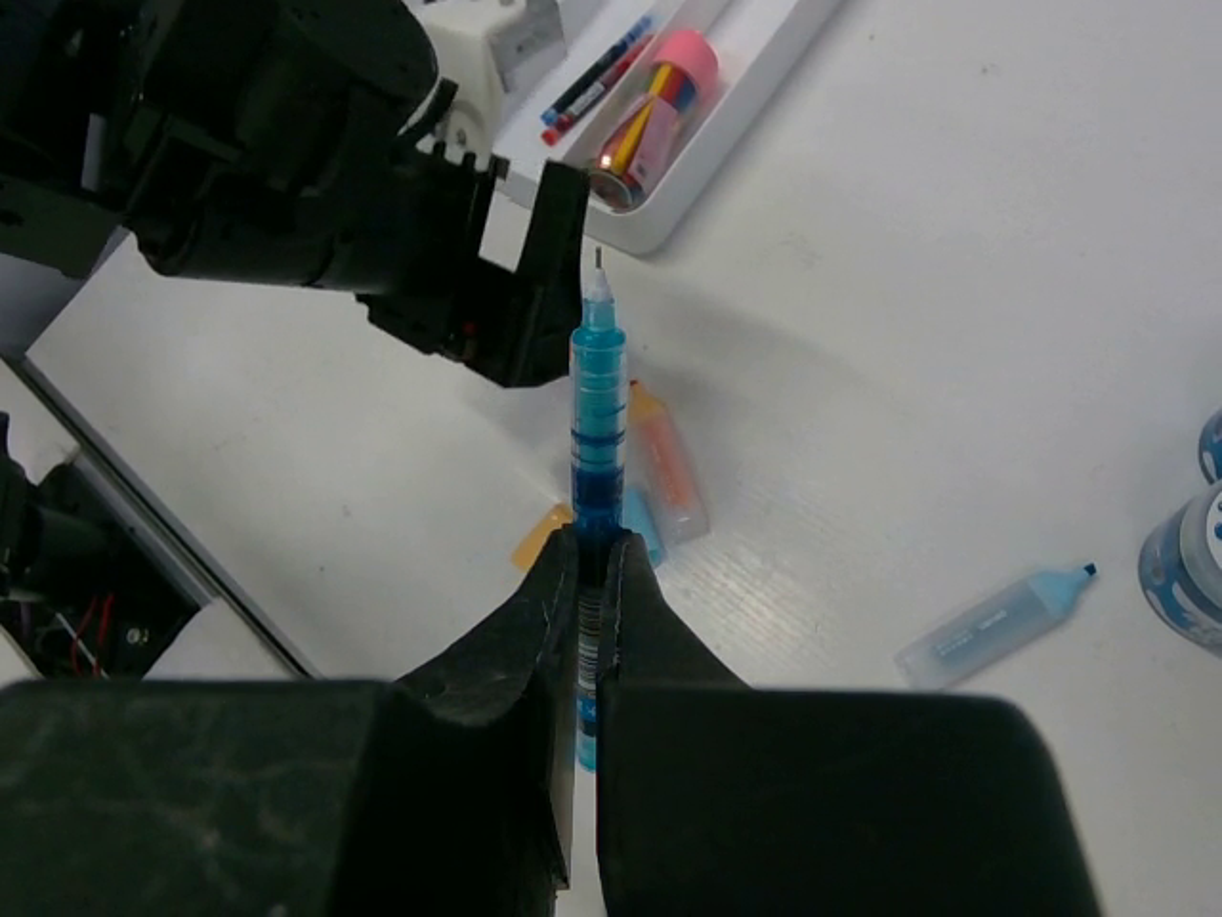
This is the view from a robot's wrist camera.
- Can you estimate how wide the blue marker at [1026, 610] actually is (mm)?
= 25
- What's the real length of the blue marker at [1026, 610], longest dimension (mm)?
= 101
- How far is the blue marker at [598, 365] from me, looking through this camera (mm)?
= 124
